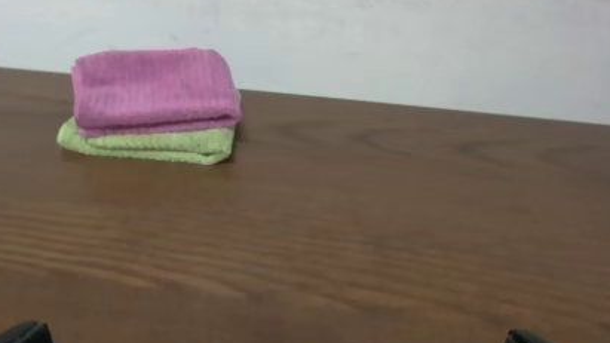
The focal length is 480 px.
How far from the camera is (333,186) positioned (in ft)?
1.47

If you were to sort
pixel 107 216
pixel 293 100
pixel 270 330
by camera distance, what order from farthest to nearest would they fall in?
pixel 293 100 → pixel 107 216 → pixel 270 330

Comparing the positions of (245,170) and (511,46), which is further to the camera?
(511,46)

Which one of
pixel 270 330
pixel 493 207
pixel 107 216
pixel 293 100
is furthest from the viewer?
pixel 293 100

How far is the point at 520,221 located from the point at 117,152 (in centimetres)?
37.1

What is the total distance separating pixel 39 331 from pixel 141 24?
0.60 metres

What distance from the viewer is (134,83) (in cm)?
46.5

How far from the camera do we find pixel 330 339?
300 millimetres

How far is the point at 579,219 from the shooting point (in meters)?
0.44

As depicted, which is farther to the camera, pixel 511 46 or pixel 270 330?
pixel 511 46

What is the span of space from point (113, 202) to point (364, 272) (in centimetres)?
21.4

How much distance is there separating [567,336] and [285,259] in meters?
0.19

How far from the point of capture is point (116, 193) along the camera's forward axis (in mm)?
406

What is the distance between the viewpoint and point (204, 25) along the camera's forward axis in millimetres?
618

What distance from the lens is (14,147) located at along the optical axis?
453mm

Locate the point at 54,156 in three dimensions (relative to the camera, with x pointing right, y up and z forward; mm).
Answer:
(-240, 14, 445)

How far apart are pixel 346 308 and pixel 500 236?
16.4 cm

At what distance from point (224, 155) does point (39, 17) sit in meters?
0.37

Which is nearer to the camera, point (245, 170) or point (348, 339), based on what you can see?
point (348, 339)

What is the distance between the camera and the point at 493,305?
1.119ft

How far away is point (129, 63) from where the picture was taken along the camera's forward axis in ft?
1.55

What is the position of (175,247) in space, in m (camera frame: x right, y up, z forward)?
(-0.098, -0.057, 0.357)

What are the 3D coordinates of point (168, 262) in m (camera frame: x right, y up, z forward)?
(-0.099, -0.066, 0.342)
